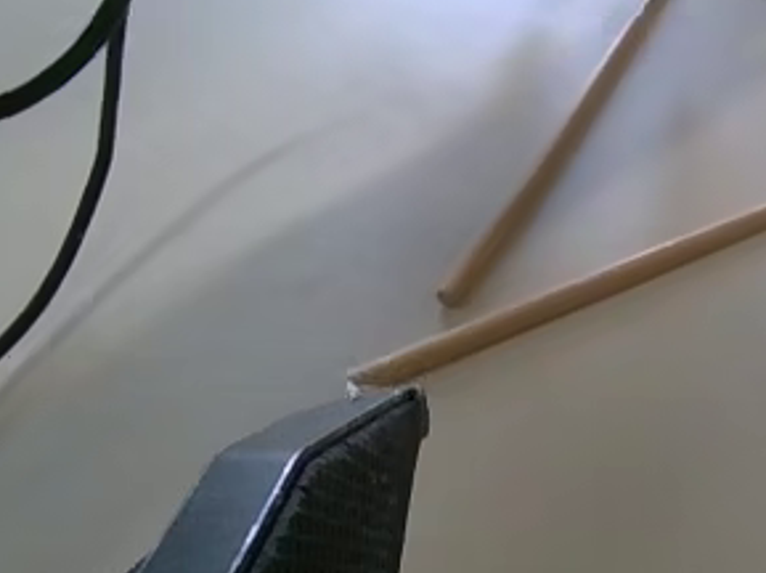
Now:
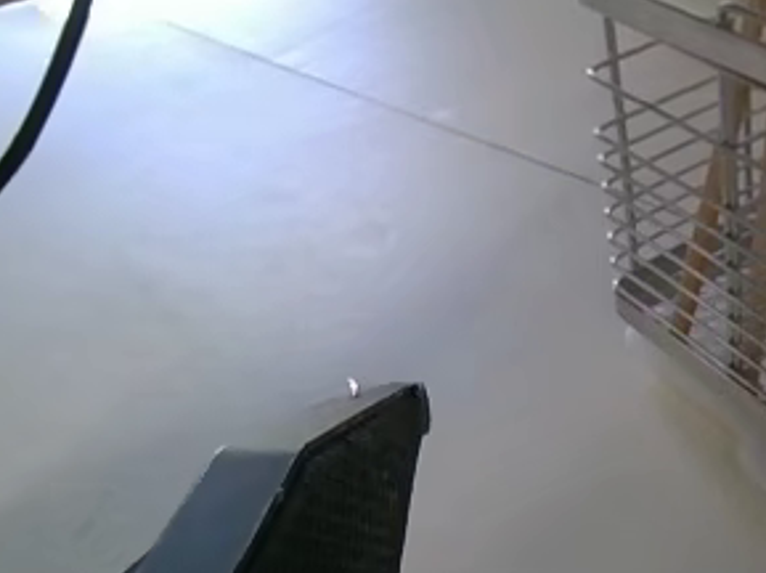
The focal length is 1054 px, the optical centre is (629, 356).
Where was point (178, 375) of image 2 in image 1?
[417, 165]
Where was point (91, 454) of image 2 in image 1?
[326, 224]
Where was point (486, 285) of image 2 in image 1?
[730, 138]
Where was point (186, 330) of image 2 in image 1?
[432, 122]
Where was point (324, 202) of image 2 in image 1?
[584, 19]
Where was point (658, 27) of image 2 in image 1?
out of view
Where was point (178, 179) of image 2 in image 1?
out of view
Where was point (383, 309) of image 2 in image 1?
[623, 140]
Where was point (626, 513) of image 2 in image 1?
out of view
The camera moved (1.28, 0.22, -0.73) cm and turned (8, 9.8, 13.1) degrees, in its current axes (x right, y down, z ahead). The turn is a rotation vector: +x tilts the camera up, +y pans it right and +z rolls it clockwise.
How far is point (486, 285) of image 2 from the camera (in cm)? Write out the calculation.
Match in image 1: (730, 138)
Lens distortion: small
Without the rotation = (730, 138) rotated by (-8, -9.8, -13.1) degrees = (516, 291)
Parallax in x = 516 − 486 = 30 px
Pixels from centre = 516 − 629 = -113 px
Depth = (focal length × move right − pixels from centre × move ahead) ÷ parallax = (1054 × 1.28 − (-113) × (-0.73)) ÷ 30 = (1349.12 − 82.49) ÷ 30 = 1266.63 ÷ 30 = 42.2 cm
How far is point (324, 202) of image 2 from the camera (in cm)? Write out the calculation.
Match in image 1: (584, 19)
Lens distortion: small
Without the rotation = (584, 19) rotated by (-8, -9.8, -13.1) degrees = (347, 207)
Parallax in x = 347 − 324 = 23 px
Pixels from centre = 347 − 629 = -282 px
Depth = (focal length × move right − pixels from centre × move ahead) ÷ parallax = (1054 × 1.28 − (-282) × (-0.73)) ÷ 23 = (1349.12 − 205.86) ÷ 23 = 1143.26 ÷ 23 = 49.7 cm
